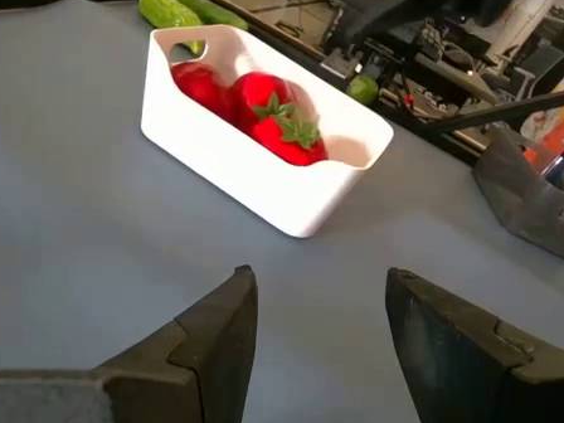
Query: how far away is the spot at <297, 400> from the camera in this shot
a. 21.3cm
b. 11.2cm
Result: a
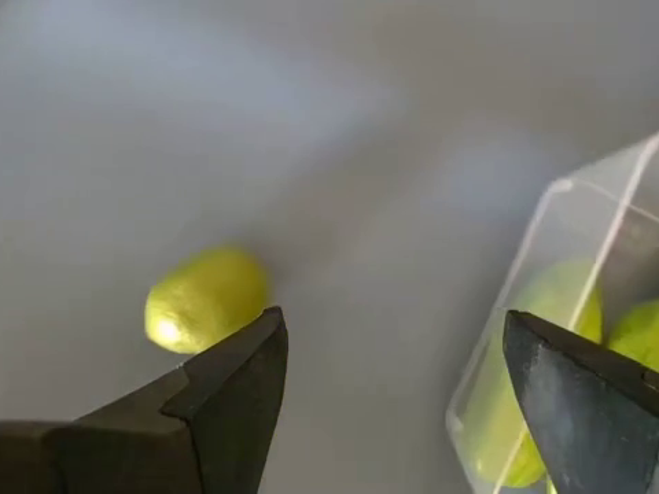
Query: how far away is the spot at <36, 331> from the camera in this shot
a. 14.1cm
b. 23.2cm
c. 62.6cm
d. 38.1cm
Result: b
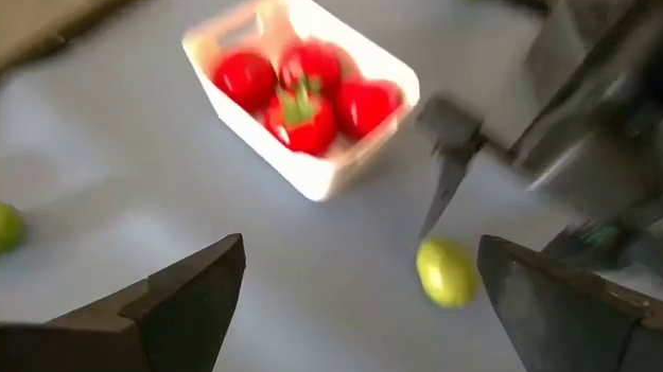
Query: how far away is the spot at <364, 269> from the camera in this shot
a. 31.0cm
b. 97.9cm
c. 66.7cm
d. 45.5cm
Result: a
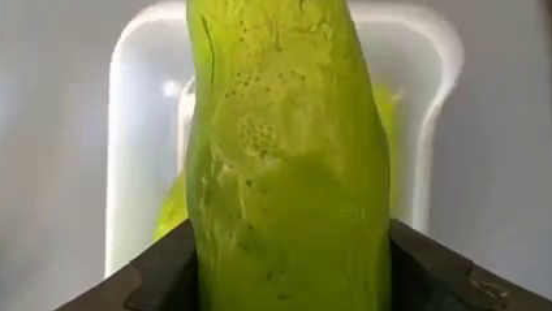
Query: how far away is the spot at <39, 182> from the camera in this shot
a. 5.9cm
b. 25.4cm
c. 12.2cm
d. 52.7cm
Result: b
